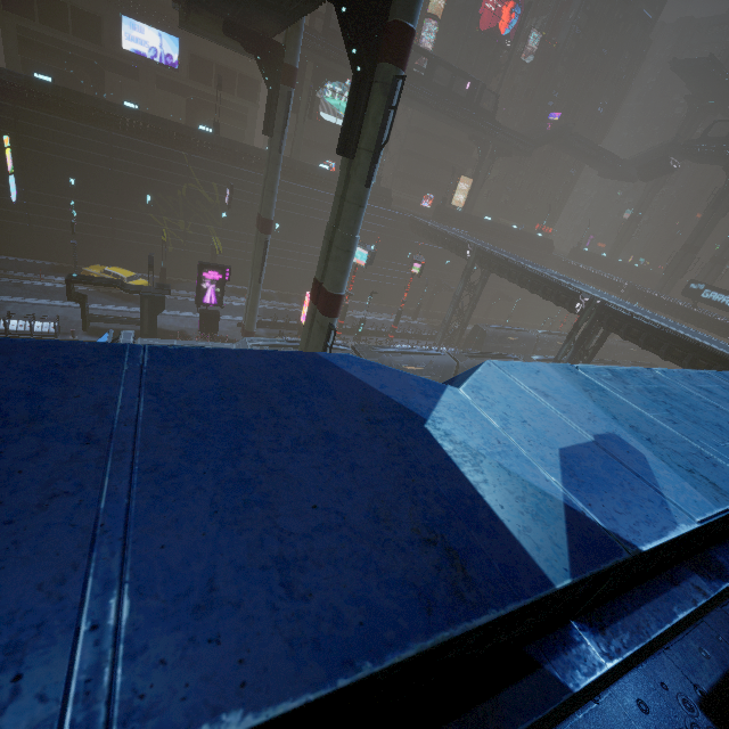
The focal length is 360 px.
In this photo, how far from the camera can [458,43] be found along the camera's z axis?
47.0 meters

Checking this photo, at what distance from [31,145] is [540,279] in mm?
42182

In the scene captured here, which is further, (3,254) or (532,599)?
(3,254)

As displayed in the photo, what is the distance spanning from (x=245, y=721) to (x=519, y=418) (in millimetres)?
1478

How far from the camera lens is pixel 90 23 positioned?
3691 centimetres

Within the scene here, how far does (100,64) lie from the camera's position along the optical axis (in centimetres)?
3859

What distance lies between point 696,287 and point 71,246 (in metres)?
66.6

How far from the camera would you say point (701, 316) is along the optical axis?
43938 mm

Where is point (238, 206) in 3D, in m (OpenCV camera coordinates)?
(-12.88, -16.15, 37.31)

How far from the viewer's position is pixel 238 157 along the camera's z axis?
117ft

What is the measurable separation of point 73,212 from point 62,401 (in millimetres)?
37696

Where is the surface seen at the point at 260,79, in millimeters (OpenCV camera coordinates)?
(-12724, -34835, 44500)

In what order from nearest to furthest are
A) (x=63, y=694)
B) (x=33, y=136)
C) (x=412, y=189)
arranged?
1. (x=63, y=694)
2. (x=33, y=136)
3. (x=412, y=189)

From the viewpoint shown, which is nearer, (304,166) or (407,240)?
(304,166)

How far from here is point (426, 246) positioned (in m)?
49.0

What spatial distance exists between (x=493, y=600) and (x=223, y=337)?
105ft

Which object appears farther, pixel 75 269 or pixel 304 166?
pixel 304 166

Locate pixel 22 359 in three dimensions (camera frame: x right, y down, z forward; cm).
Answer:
(-104, -2, 111)

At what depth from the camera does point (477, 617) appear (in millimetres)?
808

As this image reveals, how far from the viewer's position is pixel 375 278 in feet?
159

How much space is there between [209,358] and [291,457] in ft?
1.92

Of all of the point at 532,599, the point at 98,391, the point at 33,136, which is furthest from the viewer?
the point at 33,136

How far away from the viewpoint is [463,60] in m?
47.4
